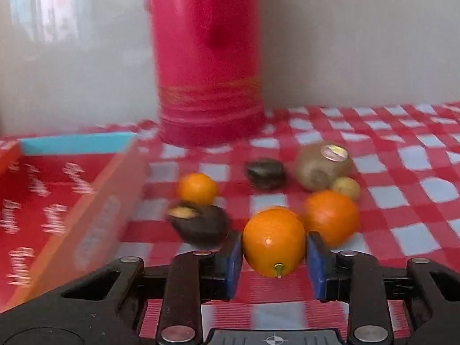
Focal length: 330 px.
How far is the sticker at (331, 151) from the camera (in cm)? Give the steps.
Physical size ≈ 2.4 cm
Opposite edges: (322, 148), (347, 158)
Apparent size = √((347 − 322)² + (158 − 148)²) = 27 px
Distance from the camera = focal length × physical size ÷ apparent size = 330 × 2.4 ÷ 27 = 29.3 cm
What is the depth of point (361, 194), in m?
0.300
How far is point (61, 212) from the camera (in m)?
0.271
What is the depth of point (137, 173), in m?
0.296
